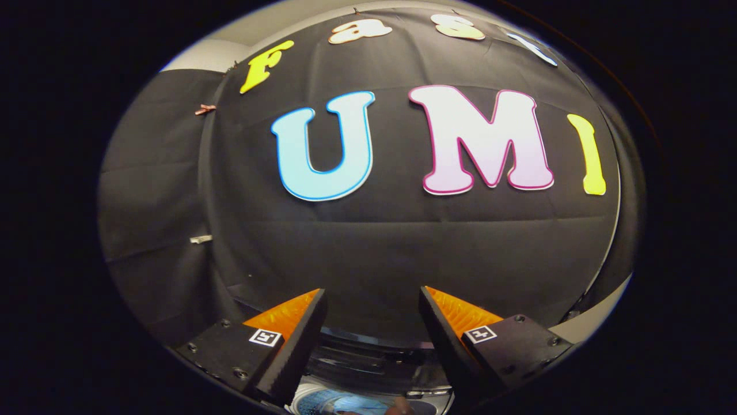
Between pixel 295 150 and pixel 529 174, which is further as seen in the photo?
pixel 295 150

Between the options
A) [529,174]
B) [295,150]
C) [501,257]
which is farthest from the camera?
[295,150]

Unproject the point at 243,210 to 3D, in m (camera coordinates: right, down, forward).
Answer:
(-0.467, -0.020, 0.563)

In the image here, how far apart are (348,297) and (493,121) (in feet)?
2.18

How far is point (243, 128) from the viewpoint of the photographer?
51.1 centimetres

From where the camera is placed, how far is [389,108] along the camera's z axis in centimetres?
38.4

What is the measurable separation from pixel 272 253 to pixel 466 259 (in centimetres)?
58.2

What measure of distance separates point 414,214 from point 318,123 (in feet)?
1.22

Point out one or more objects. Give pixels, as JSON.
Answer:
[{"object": "pale wall strip", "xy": [593, 323]}, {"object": "washing machine", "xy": [368, 359]}, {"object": "pale drum", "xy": [322, 402]}]

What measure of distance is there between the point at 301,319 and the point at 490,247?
0.43 m

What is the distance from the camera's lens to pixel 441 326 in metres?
0.09

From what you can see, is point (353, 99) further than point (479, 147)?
Yes

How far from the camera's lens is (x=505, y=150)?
1.086 ft

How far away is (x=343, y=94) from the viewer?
402 mm

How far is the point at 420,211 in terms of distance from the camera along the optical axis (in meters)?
0.42

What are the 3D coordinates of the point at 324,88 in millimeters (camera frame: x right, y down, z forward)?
(-140, -418, 410)

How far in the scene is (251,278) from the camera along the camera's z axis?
62.4 centimetres

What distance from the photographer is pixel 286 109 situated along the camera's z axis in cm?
45.1
